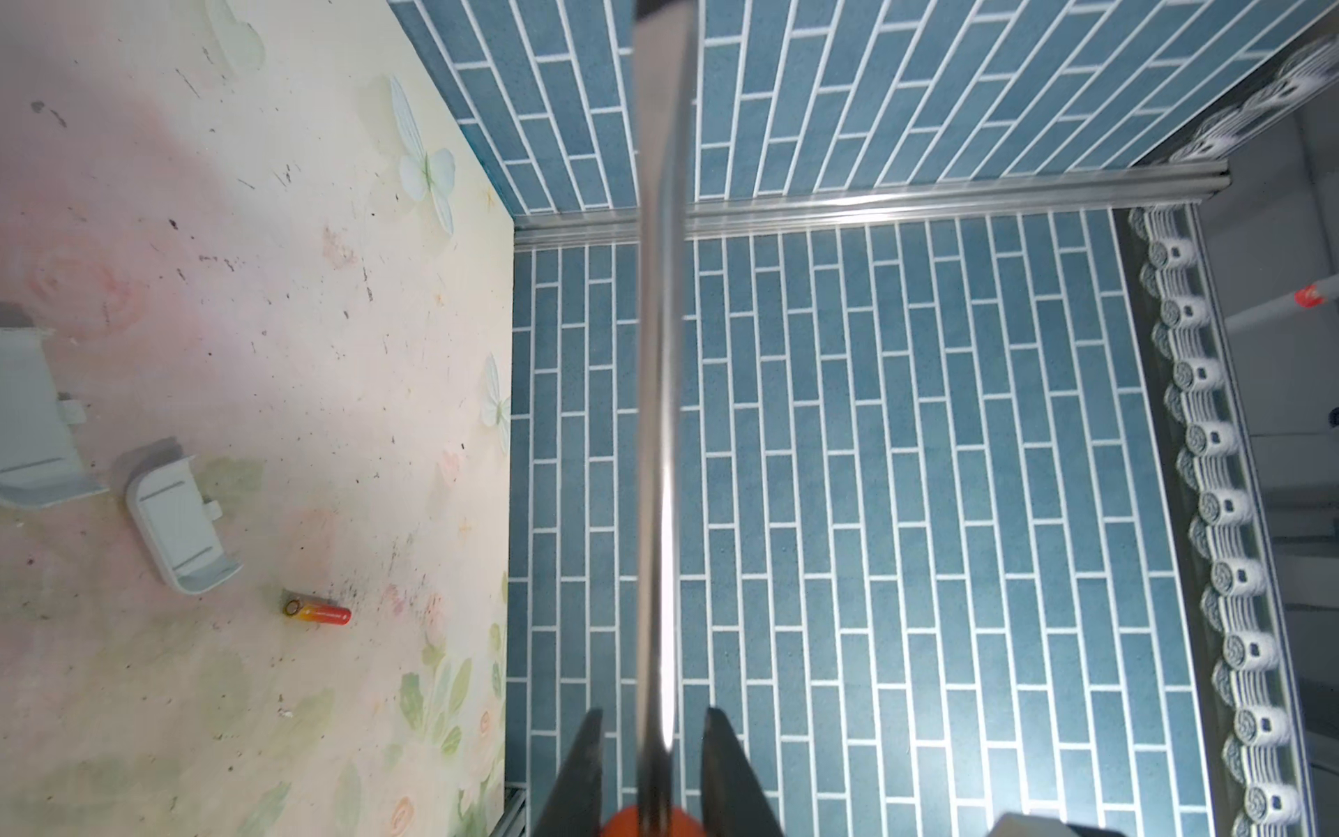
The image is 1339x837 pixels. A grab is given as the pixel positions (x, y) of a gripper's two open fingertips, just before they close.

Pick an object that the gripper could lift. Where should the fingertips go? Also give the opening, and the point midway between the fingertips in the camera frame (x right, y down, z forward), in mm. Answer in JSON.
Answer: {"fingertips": [[310, 638], [321, 589]], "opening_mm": 27, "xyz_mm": [-203, 87, 283]}

